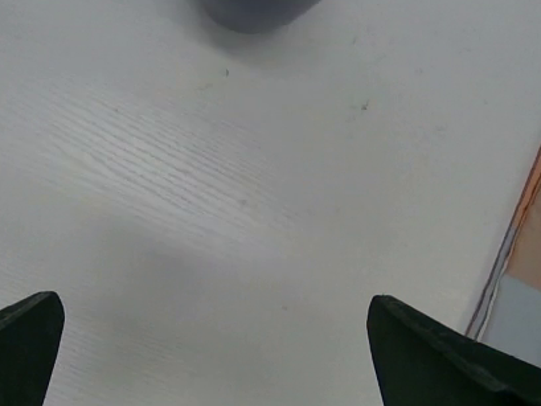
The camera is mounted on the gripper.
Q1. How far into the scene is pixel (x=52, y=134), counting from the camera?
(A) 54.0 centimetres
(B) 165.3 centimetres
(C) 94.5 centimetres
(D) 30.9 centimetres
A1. D

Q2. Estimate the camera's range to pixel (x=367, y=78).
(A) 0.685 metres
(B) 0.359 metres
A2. B

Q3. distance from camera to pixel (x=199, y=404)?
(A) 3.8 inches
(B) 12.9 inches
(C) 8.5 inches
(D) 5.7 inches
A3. B

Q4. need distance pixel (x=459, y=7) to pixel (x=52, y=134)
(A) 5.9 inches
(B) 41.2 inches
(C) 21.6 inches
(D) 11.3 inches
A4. D

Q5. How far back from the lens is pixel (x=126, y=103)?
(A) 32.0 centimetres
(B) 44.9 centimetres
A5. A

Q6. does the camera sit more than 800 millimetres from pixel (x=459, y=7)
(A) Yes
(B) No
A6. B

